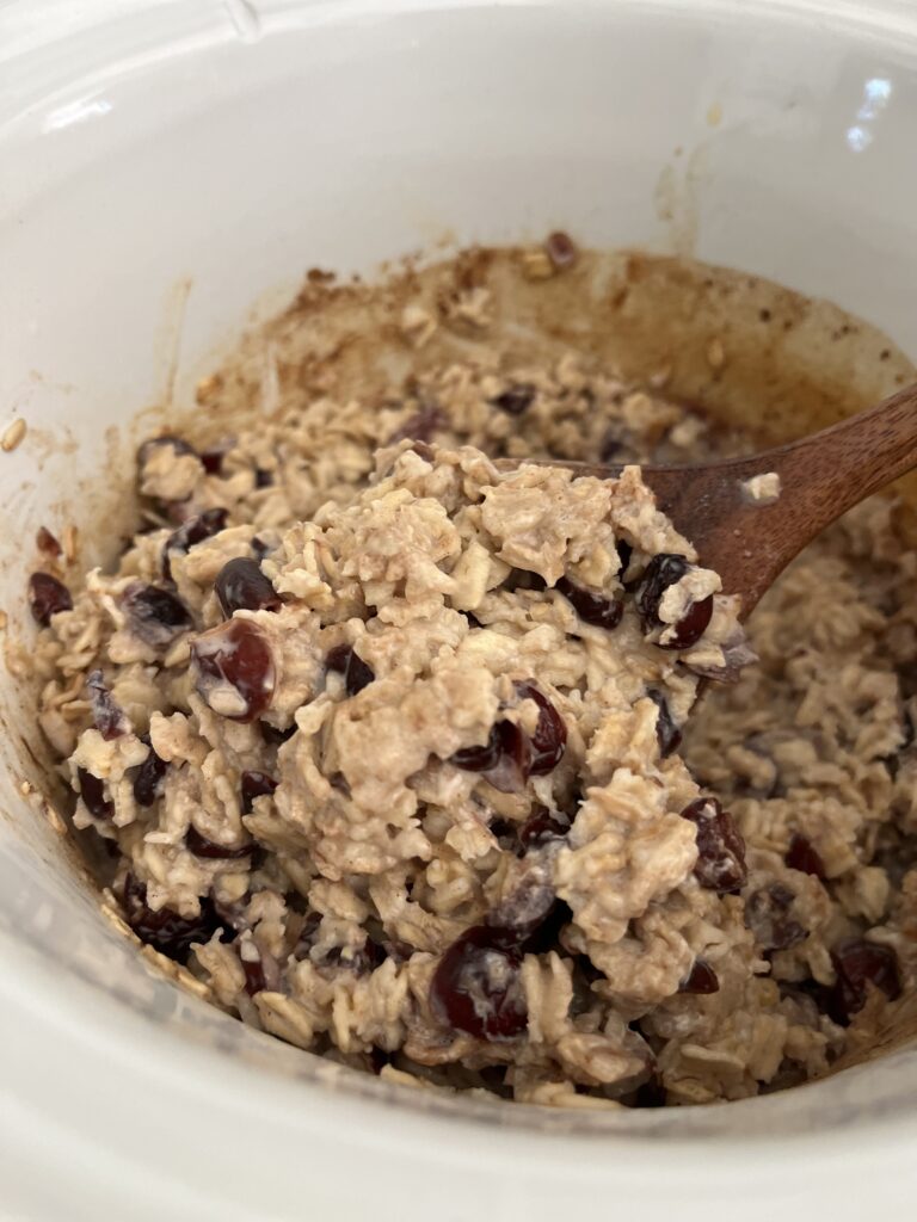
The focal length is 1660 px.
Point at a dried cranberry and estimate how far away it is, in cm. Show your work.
Position in the image: (480, 987)
Endpoints: (466, 930), (494, 1038)
Size in pixels = sqrt((494 - 466)**2 + (1038 - 930)**2) = 112 px
Actual size ~ 1.4 cm
Distance from the camera = focal length * actual size / size in pixels = 1660 * 1.4 / 112 = 20.8 cm
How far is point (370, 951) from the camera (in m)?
0.217
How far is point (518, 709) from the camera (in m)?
0.212
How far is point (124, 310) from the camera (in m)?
0.266
